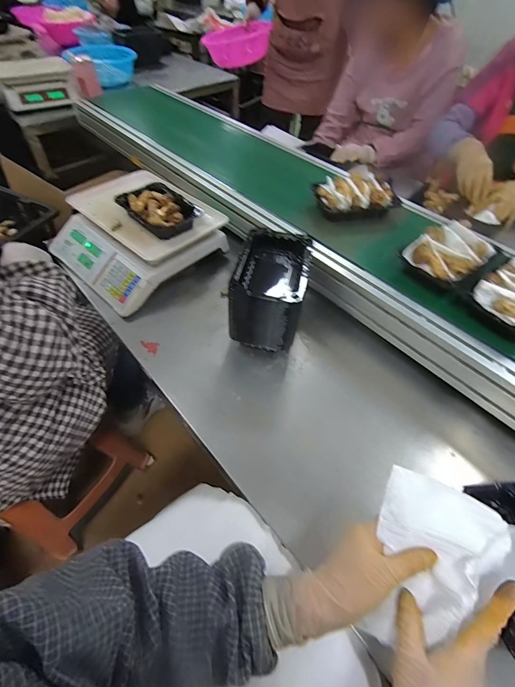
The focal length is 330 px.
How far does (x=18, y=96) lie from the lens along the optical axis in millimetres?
1264

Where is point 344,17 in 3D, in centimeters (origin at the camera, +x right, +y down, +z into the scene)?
(40.8, -153.1, 151.3)

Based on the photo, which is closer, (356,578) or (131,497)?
(356,578)

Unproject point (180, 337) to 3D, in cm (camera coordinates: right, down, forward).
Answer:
(-16.4, -1.4, 69.5)

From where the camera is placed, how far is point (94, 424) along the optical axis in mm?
654

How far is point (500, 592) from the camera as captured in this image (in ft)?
0.982

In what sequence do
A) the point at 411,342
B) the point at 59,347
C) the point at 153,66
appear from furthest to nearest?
the point at 153,66 > the point at 411,342 > the point at 59,347

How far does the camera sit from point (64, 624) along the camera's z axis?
223 mm

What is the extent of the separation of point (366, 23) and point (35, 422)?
2.010 m

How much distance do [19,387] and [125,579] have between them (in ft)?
0.936

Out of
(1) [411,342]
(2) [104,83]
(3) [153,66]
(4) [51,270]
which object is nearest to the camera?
(4) [51,270]

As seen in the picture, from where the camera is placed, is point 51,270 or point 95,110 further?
point 95,110

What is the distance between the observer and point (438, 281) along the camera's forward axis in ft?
2.024

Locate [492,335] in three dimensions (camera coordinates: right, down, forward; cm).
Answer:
(41.0, -1.5, 58.1)

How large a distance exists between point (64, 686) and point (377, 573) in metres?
0.258

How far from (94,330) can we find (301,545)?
612 millimetres

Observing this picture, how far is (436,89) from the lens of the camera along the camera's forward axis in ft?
3.934

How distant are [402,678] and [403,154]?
1.504m

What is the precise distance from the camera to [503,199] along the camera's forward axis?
1000 millimetres

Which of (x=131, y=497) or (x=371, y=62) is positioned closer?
(x=131, y=497)

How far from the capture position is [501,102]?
42.10 inches

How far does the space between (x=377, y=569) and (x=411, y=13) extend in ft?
6.196

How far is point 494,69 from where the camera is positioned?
1045 millimetres
